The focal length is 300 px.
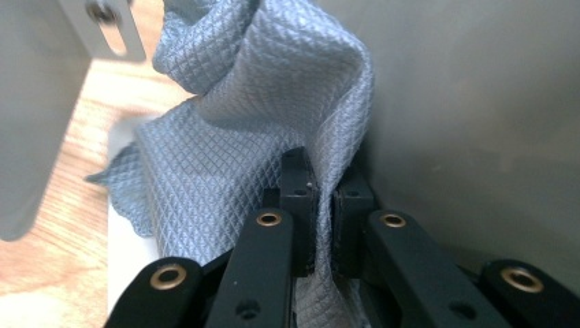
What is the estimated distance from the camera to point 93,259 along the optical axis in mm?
107

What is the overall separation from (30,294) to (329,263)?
0.332ft

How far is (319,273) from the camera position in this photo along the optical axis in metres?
0.08

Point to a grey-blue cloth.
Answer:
(240, 137)

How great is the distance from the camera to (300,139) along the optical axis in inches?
4.09

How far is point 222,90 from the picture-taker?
98 mm

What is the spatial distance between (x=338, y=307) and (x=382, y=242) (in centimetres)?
2.8

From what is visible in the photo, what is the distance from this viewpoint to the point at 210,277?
6.5cm

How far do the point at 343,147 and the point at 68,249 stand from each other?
0.10m

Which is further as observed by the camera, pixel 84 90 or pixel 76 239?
pixel 84 90

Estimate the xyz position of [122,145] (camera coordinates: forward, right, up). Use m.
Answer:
(0.130, -0.073, 0.008)

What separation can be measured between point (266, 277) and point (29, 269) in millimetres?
100

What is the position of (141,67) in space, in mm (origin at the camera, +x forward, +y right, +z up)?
(152, -76, 49)

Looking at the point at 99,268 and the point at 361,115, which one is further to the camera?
the point at 99,268

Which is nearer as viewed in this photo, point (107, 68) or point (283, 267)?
point (283, 267)

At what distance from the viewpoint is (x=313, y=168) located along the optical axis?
3.61 inches

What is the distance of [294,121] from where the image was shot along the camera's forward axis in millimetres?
99

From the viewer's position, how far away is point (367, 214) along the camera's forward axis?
0.250 feet
